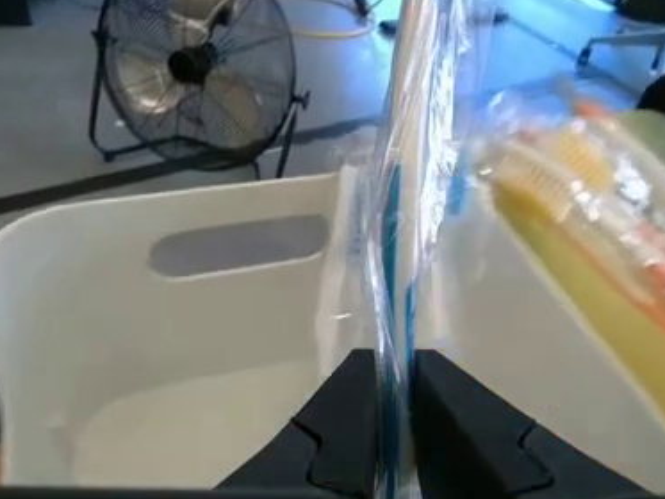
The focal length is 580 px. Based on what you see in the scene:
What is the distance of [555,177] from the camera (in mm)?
198

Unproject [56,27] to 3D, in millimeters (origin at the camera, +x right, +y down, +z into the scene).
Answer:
(-1080, -864, 2285)

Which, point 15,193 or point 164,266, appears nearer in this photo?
point 164,266

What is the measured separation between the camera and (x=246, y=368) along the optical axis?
0.21 m

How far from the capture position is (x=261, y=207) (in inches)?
6.51

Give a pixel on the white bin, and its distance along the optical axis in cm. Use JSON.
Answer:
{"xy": [102, 359], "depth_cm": 17.9}

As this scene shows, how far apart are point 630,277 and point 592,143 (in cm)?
5.3

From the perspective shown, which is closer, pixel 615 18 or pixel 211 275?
pixel 211 275

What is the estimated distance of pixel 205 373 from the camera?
8.07 inches

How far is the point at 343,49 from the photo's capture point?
95.66 inches

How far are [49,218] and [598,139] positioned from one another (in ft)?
0.63

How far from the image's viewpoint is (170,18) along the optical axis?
1472mm

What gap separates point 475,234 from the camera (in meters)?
0.16

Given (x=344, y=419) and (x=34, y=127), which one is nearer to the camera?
(x=344, y=419)

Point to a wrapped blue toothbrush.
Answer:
(407,163)

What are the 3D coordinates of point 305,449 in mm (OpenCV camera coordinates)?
(-3, 23, 66)

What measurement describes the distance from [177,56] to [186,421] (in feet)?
4.62

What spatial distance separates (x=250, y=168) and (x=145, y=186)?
296 mm

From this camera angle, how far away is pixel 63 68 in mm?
2052
